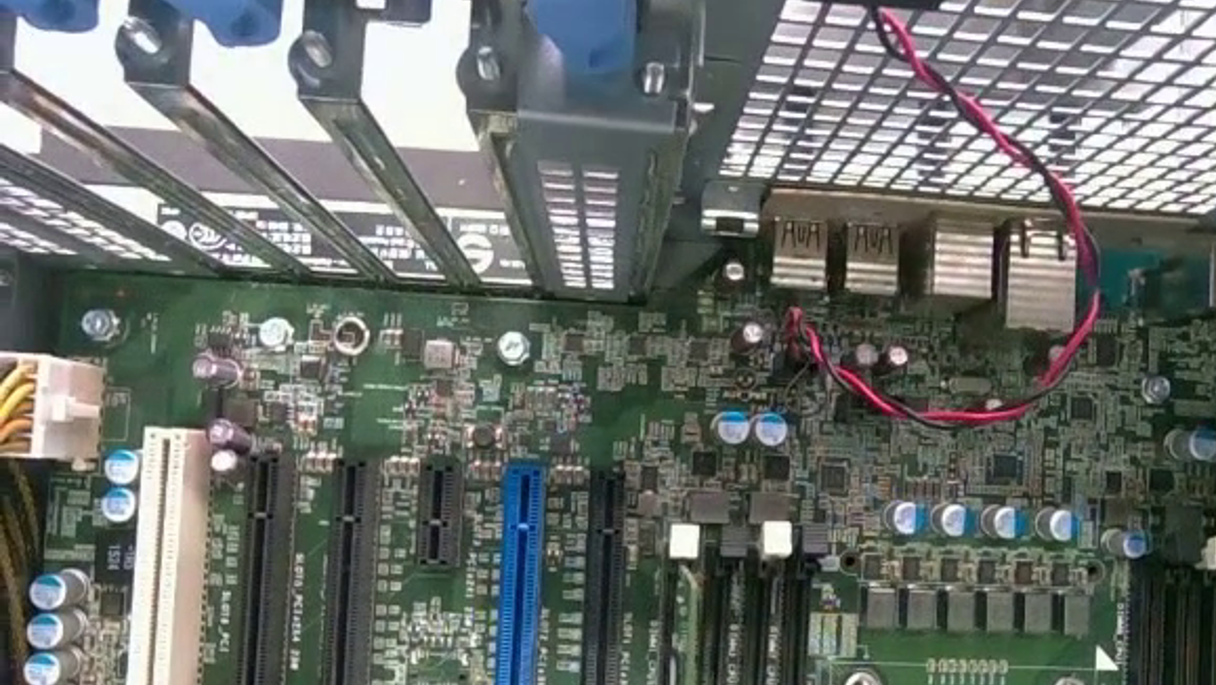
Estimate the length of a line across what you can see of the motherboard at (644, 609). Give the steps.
Physical size ~ 27.3 cm
Endpoints: (64, 606), (1131, 613)
Apparent size = sqrt((1131 - 64)**2 + (613 - 606)**2) = 1067 px
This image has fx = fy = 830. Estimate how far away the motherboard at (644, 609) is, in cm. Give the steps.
Distance from the camera = focal length * physical size / apparent size = 830 * 27.3 / 1067 = 21.2 cm
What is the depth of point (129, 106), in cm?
11.1
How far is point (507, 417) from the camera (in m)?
0.211
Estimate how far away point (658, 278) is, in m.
0.215
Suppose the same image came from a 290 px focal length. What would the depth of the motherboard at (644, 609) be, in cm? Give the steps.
Distance from the camera = focal length * physical size / apparent size = 290 * 27.3 / 1067 = 7.4 cm
